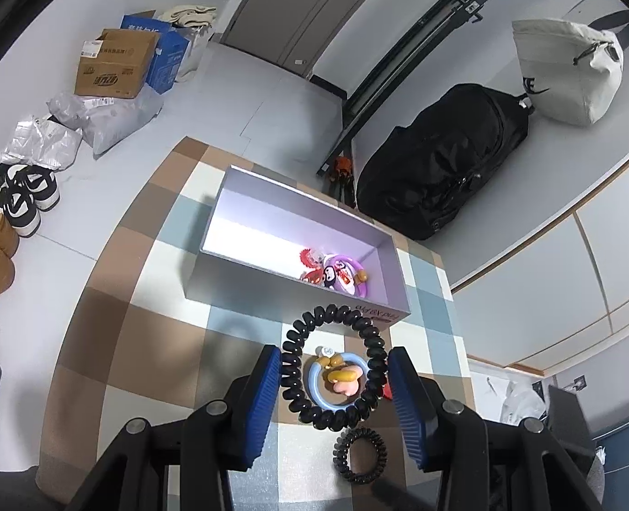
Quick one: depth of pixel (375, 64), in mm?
About 1948 mm.

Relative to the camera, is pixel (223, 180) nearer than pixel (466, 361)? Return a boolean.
True

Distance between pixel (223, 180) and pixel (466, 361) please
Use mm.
About 373 mm.

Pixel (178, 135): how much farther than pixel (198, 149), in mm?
About 621 mm.

